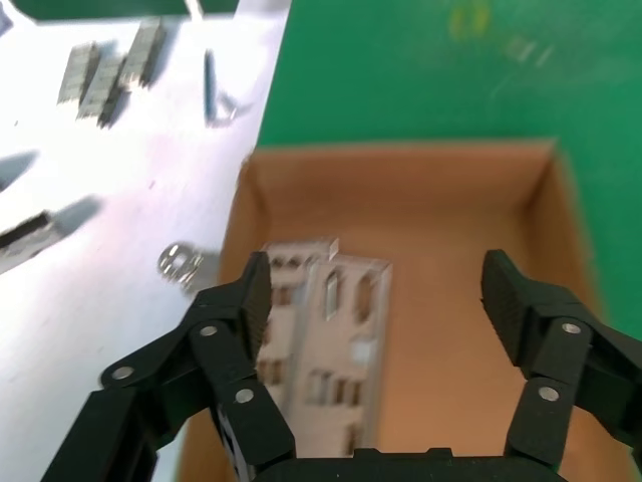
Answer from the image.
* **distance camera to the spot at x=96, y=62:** 59.6 centimeters
